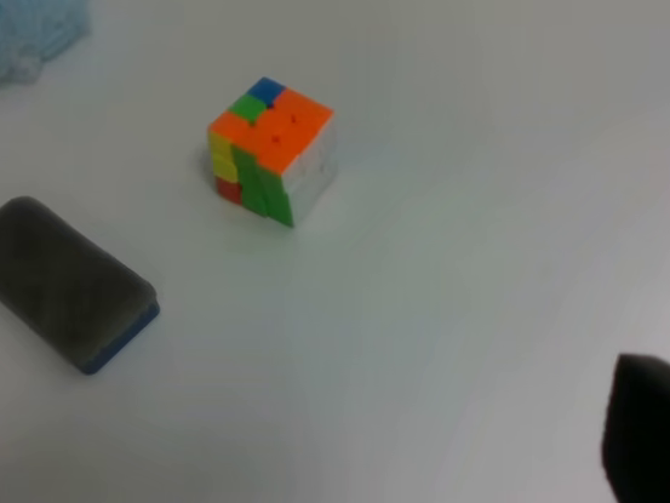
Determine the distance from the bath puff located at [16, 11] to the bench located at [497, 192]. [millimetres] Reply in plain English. Close to 337 millimetres.
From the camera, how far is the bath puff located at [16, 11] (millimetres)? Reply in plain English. Depth: 500 millimetres.
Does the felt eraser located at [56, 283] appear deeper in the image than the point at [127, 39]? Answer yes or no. no
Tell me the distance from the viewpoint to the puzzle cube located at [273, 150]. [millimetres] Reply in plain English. Depth: 422 millimetres.
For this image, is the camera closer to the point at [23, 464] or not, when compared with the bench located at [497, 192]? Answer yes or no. yes
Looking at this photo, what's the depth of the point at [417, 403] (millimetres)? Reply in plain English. Looks like 392 millimetres.
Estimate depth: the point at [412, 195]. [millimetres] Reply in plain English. 469 millimetres or so.
